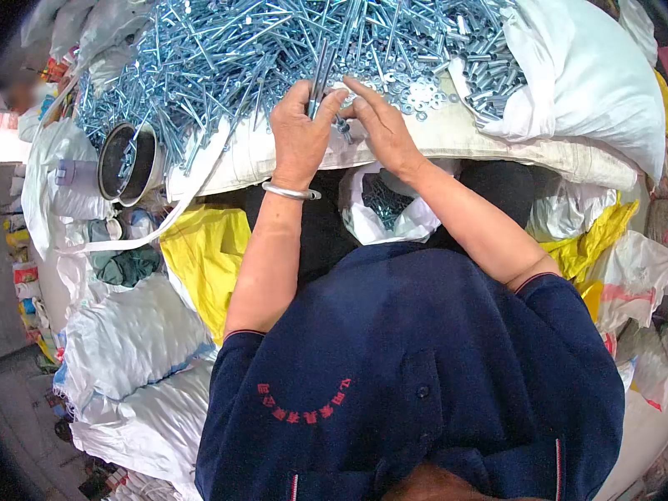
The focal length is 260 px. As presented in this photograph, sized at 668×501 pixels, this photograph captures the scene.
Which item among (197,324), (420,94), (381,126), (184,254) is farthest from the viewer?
(197,324)

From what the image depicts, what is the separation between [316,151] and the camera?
268 millimetres

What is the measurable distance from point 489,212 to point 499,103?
0.648ft

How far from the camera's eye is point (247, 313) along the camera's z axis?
0.302m

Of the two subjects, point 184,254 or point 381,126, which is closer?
point 381,126

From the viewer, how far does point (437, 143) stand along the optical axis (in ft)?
1.188

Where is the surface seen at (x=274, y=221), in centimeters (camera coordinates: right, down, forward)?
(-6.9, -3.3, 29.1)

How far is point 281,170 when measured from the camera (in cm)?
28.1

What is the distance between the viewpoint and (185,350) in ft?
1.973

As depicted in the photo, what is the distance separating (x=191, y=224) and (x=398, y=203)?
636mm

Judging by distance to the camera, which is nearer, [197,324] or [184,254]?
[184,254]

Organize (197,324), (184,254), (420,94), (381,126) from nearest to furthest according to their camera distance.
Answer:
(381,126)
(420,94)
(184,254)
(197,324)

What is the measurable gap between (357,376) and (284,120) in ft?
0.872

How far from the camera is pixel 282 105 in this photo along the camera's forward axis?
0.795ft

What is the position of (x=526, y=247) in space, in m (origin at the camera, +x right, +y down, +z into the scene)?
(0.243, -0.003, 0.258)

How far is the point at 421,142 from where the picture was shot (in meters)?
0.369

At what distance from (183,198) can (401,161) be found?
1.435 feet

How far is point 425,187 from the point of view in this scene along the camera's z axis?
30.8 centimetres

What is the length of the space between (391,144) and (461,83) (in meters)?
0.217

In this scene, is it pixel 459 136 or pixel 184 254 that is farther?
pixel 184 254

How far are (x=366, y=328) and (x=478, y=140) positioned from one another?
0.337 meters

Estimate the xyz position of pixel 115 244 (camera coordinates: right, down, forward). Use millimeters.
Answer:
(-699, -15, 599)

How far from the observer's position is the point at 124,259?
0.636 metres
